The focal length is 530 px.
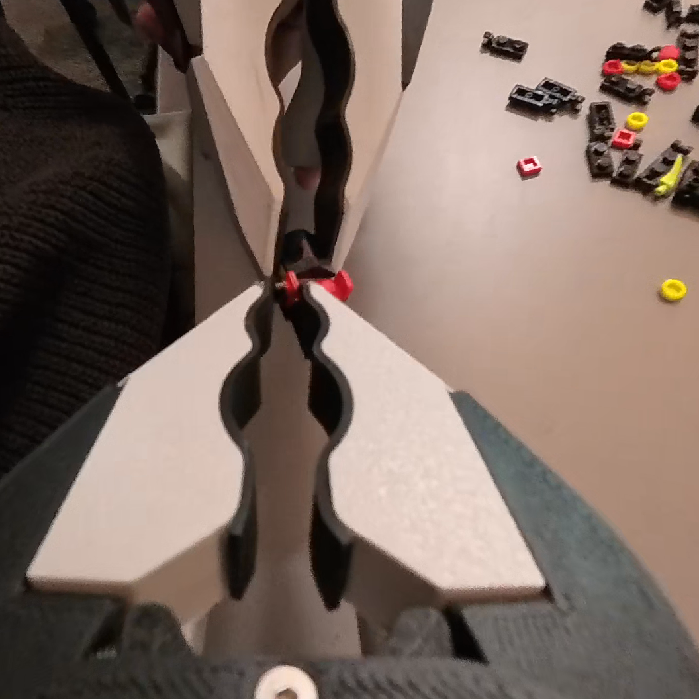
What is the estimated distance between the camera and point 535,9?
0.286 m

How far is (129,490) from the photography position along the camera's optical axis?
7.3 centimetres

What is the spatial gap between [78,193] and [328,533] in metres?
0.187

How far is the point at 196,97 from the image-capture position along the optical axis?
0.144 m

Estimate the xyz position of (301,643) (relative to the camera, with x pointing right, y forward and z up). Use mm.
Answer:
(-18, 179, -97)

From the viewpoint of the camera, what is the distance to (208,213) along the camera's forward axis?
0.247 m

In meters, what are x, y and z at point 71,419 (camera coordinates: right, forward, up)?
(-0.047, 0.083, -0.012)

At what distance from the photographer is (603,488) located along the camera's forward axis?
19.6 cm

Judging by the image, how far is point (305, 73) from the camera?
0.630 ft

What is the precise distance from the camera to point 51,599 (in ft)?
0.195

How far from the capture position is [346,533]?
7.1 cm

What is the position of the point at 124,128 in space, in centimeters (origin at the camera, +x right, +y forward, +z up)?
(-11.3, 24.6, 10.8)

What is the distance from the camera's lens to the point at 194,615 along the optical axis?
73mm
